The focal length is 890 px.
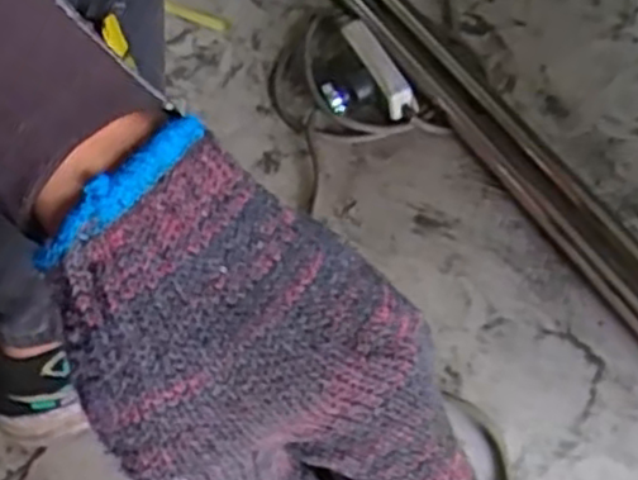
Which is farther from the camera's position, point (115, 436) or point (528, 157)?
point (528, 157)

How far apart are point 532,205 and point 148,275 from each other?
0.630 meters

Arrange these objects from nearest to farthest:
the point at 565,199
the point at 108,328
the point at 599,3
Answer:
1. the point at 108,328
2. the point at 565,199
3. the point at 599,3

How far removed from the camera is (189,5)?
37.43 inches

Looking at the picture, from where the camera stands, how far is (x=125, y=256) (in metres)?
0.212

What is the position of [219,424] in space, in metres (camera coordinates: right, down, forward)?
(-0.024, 0.044, 0.213)

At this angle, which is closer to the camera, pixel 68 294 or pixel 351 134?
pixel 68 294

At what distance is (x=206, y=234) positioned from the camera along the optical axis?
21.8cm

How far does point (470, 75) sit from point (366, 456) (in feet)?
2.254

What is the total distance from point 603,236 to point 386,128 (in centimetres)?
21.8

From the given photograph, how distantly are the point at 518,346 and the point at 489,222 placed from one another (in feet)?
0.396

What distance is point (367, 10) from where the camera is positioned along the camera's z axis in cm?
91.1

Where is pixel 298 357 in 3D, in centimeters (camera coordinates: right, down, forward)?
(-0.5, 2.8, 21.3)

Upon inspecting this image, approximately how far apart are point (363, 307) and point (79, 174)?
79 mm

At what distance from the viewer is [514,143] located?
0.831m

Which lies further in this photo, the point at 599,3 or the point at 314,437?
the point at 599,3

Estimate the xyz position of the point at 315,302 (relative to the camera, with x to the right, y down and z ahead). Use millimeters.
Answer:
(-1, 15, 221)

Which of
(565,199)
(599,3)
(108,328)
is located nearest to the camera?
(108,328)

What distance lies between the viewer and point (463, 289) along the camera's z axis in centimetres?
76.2

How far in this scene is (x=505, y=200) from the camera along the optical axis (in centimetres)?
80.4

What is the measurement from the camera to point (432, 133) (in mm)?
839

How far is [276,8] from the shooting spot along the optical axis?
3.080ft
